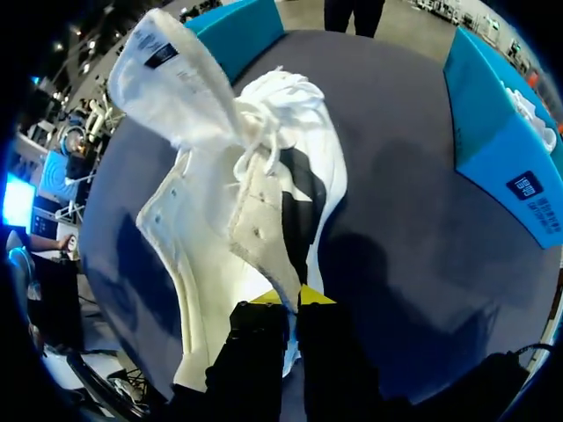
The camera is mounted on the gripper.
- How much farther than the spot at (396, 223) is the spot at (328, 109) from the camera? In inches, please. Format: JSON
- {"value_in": 1.8}
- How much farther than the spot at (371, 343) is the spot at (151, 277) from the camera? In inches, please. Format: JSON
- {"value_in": 2.9}
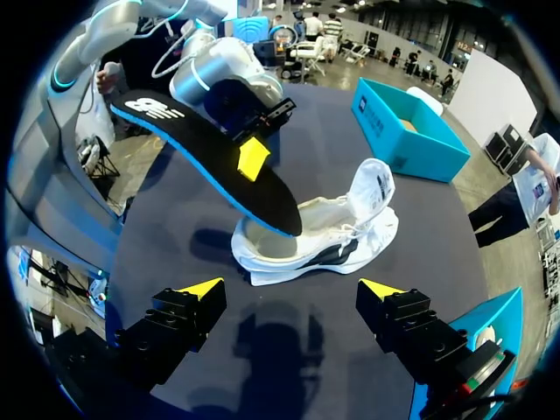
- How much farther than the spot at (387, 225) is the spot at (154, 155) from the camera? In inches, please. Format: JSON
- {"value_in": 48.5}
